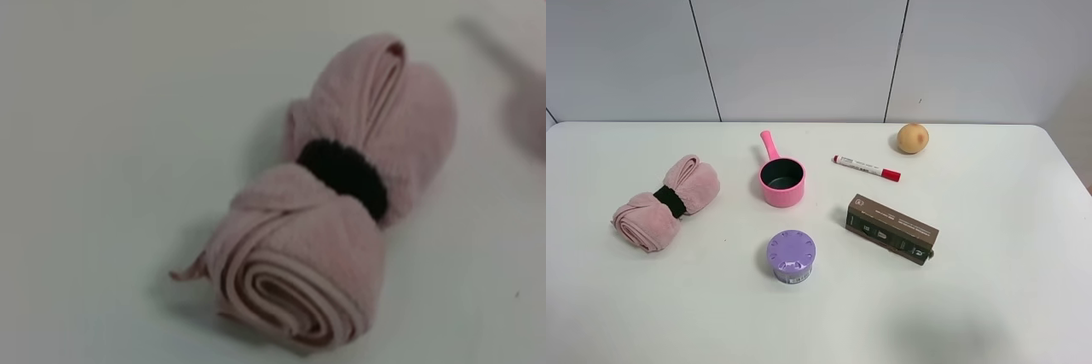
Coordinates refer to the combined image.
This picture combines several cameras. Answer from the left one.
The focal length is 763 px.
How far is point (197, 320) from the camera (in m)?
0.46
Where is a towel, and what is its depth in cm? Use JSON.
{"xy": [318, 205], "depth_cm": 41.5}
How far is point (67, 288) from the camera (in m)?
0.47
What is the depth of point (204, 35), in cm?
60.4
